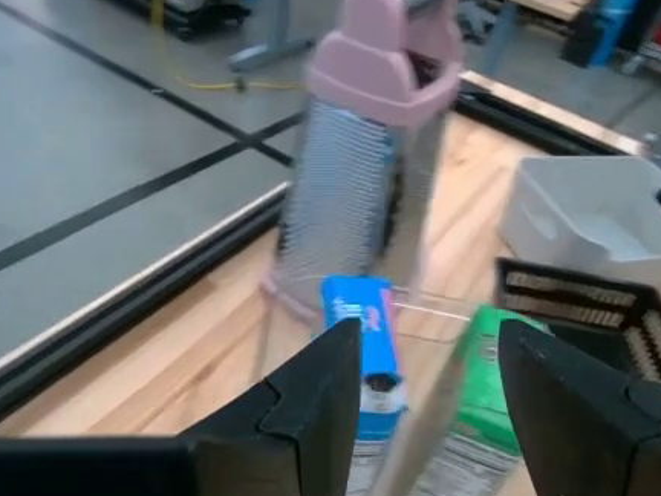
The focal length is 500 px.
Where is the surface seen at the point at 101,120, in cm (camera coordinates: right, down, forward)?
(-92.7, -52.3, 215.3)

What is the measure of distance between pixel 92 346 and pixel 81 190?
1.633 m

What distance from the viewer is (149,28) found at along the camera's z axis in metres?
2.885

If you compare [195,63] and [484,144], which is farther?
[195,63]

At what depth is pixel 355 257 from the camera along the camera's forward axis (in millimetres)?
363

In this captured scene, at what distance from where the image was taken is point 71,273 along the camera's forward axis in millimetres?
1533

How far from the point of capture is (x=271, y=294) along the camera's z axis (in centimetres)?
41.2

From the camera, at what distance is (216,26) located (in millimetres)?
3000

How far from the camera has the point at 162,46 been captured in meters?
2.757

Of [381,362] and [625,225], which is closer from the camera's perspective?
[381,362]

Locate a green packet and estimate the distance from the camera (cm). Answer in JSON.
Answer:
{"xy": [484, 392], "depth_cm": 21.9}

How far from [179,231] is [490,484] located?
1600 mm

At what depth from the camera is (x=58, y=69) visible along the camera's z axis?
240.2 cm

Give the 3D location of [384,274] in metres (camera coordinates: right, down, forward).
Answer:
(0.044, 0.021, 0.393)

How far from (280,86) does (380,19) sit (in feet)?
8.188

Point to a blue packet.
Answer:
[360, 323]

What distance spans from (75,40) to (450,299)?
9.195 ft

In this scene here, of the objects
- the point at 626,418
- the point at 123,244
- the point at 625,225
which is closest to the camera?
the point at 626,418

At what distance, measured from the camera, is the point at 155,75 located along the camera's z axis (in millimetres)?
2506
